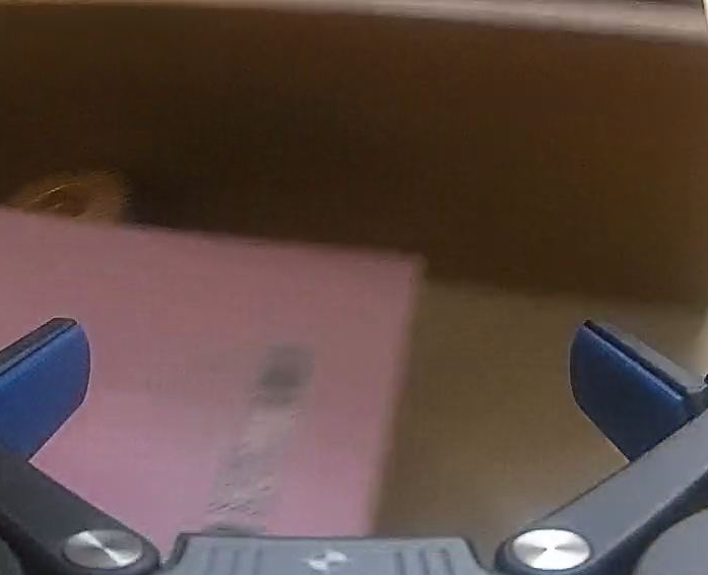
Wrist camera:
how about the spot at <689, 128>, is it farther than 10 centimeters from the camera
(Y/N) Y
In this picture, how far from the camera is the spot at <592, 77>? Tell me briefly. 19.8 centimeters or so.
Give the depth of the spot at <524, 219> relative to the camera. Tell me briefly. That's 24.2 centimeters.
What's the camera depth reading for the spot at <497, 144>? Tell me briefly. Maybe 22.3 centimeters.
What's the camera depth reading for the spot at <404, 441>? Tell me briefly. The camera is 22.8 centimeters from the spot at <404, 441>.
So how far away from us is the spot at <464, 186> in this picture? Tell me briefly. Somewhere near 23.8 centimeters.
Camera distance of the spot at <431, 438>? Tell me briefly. Looks like 22.8 centimeters.
